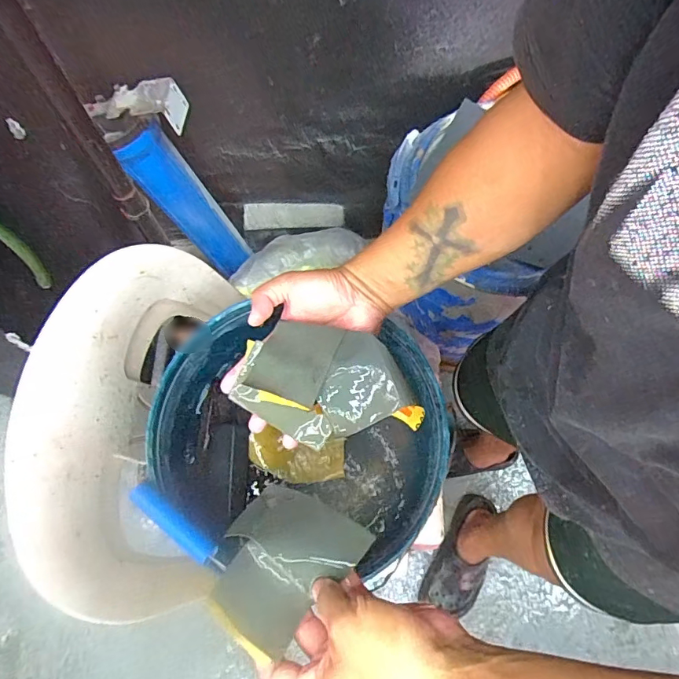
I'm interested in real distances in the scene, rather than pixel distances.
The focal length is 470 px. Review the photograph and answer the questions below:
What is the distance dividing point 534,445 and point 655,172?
333 millimetres

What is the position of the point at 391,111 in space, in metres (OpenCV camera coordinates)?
(0.111, -0.483, 0.994)

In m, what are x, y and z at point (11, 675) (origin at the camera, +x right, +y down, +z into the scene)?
(-0.783, 0.802, 1.116)

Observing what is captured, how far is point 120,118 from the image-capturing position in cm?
89.5

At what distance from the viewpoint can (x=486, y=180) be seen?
0.37m

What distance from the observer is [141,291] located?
517 mm

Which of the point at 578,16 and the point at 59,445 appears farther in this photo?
the point at 59,445

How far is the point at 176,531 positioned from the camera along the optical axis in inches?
16.37

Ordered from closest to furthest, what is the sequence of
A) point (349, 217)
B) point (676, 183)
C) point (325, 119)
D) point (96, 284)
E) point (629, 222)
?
point (676, 183)
point (629, 222)
point (96, 284)
point (325, 119)
point (349, 217)

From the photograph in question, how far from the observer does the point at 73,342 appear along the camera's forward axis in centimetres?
45.2

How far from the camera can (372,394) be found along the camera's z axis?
1.327 ft

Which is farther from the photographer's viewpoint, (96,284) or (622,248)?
(96,284)

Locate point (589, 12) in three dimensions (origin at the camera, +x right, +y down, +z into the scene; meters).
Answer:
(0.138, -0.180, 0.258)

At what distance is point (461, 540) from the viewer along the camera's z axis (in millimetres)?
1056

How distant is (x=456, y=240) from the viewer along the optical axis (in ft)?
1.32

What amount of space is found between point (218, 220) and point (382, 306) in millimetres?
806

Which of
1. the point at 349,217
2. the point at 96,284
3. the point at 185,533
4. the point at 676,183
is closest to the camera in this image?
the point at 676,183

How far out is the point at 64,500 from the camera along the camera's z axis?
1.389 feet

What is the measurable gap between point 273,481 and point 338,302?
9.15 inches

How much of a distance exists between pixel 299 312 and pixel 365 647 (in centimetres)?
28.3

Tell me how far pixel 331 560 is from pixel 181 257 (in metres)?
0.37

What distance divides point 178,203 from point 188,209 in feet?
0.09

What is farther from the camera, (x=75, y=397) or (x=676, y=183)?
(x=75, y=397)
